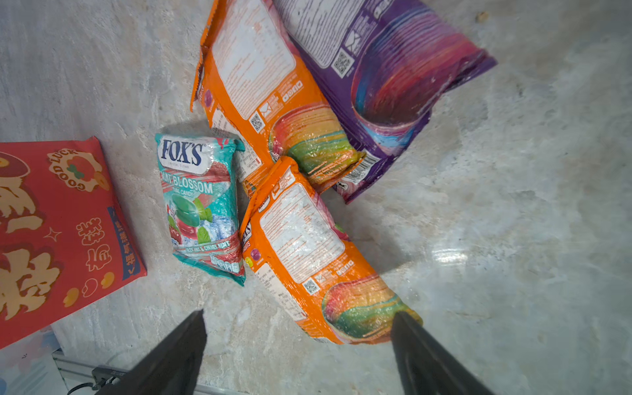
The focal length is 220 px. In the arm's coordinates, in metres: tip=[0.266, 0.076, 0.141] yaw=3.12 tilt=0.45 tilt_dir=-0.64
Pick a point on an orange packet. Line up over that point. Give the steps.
Orange packet: pixel (310, 266)
Where the gripper would land: (334, 248)
Error right in the picture ≈ -0.020 m
Error up in the picture ≈ -0.018 m
Picture right, in the arm's axes = (cos(yaw), sin(yaw)) = (cos(3.12), sin(3.12)) = (-1.000, 0.022)
Picture up, in the arm's axes = (-sin(yaw), cos(yaw)) = (-0.022, -1.000)
Move = error right · picture right + error up · picture up = -0.020 · (-1.000, 0.022) + (-0.018) · (-0.022, -1.000) = (0.020, 0.018) m
Target = tip + move = (0.266, 0.076) + (0.020, 0.018) = (0.286, 0.094) m
Length of the move = √(0.020² + 0.018²) = 0.027 m
Lined up before moving (within 0.02 m)? 0.027 ≥ 0.02, so no
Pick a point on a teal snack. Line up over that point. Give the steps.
Teal snack: pixel (198, 180)
Where the gripper would land: (334, 248)
Error right in the picture ≈ -0.136 m
Error up in the picture ≈ 0.040 m
Picture right, in the arm's axes = (cos(yaw), sin(yaw)) = (cos(3.12), sin(3.12)) = (-1.000, 0.022)
Picture up, in the arm's axes = (-sin(yaw), cos(yaw)) = (-0.022, -1.000)
Move = error right · picture right + error up · picture up = -0.136 · (-1.000, 0.022) + 0.040 · (-0.022, -1.000) = (0.135, -0.043) m
Target = tip + move = (0.266, 0.076) + (0.135, -0.043) = (0.401, 0.033) m
Length of the move = √(0.135² + (-0.043)²) = 0.142 m
Lined up before moving (within 0.02 m)? 0.142 ≥ 0.02, so no
